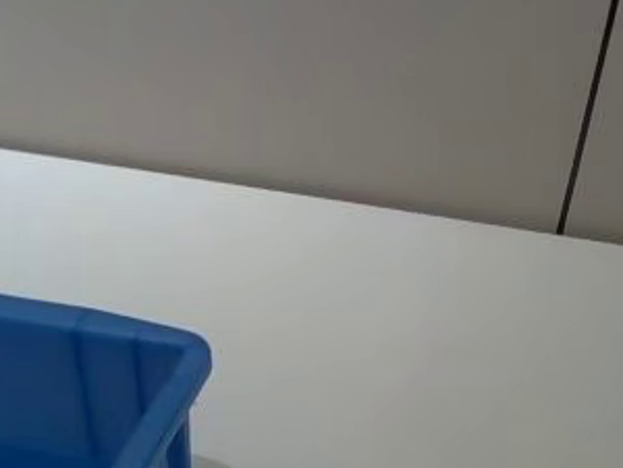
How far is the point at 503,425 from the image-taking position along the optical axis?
364mm

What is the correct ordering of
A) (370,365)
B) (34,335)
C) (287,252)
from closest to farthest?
(34,335), (370,365), (287,252)

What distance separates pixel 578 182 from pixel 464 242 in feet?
0.276

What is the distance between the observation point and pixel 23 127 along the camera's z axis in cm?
58.1

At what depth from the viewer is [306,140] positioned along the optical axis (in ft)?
1.770

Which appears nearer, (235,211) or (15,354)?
(15,354)

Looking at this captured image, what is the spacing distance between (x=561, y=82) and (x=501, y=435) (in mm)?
225

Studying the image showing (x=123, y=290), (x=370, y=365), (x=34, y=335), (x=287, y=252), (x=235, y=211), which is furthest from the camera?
(x=235, y=211)

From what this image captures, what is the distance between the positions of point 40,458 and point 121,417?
0.148 feet

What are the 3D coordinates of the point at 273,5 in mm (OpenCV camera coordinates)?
(-21, -133, 502)

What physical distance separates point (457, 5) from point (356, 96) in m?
0.082

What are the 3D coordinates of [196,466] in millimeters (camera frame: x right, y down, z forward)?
(-48, 98, 340)

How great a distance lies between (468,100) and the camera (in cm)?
50.1

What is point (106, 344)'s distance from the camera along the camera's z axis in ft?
1.005

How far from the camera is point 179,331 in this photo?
0.997ft

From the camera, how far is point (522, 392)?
382mm

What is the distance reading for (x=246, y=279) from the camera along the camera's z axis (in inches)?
18.00

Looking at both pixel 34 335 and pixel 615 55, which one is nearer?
pixel 34 335

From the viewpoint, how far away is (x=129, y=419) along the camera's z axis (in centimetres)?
32.0

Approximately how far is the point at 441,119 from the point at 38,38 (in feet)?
0.847

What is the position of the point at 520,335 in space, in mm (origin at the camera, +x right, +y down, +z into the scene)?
(110, 53, 419)

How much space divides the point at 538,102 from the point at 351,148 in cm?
12.0
